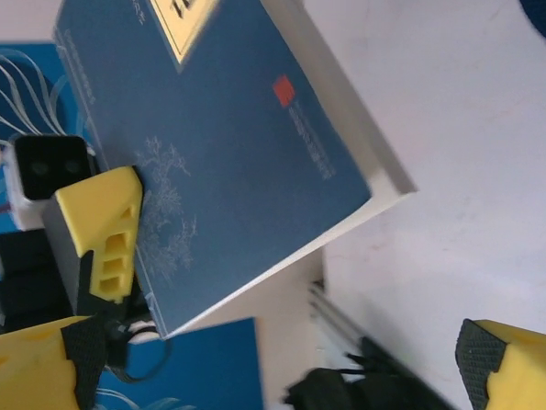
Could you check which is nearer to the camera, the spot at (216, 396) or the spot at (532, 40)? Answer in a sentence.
In this photo, of the spot at (216, 396) and the spot at (532, 40), the one closer to the camera is the spot at (532, 40).

